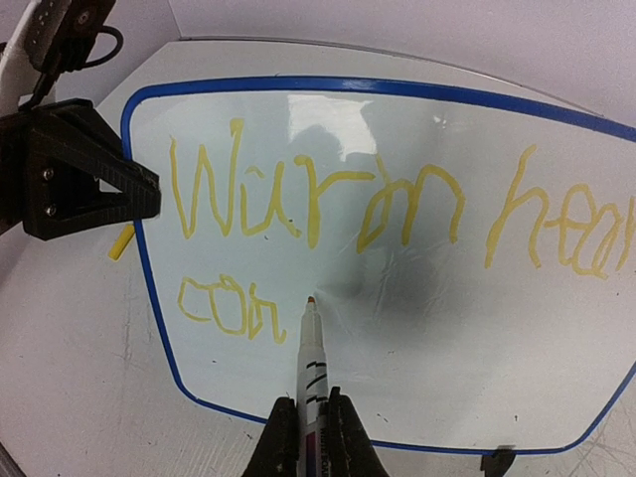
1. How far is it from the fingertips to the marker at pixel <310, 343>? Roughly is fine.
approx. 28 mm
